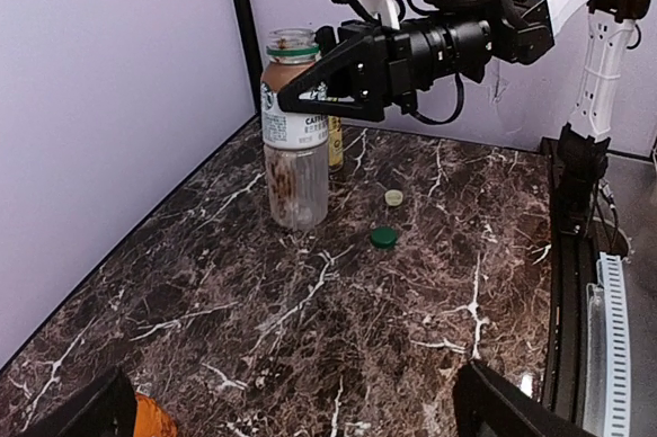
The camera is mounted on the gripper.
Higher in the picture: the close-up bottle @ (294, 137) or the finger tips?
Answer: the close-up bottle @ (294, 137)
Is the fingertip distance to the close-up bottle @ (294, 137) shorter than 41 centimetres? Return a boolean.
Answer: true
